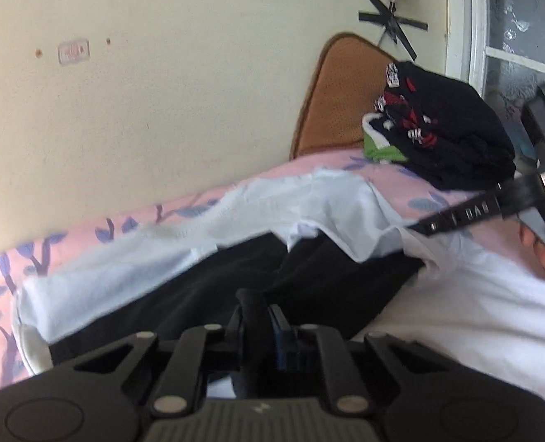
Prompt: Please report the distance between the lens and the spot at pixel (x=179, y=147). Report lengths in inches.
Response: About 14.0in.

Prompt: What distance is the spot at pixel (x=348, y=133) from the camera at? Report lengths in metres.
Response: About 0.480m.

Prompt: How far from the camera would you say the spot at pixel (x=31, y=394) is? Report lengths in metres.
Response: About 0.047m.

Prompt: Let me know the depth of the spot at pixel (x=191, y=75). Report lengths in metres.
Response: About 0.322m.

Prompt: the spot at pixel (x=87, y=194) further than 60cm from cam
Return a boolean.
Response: False

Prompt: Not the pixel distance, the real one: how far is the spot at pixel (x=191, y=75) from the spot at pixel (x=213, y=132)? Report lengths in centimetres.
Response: About 7.9cm.

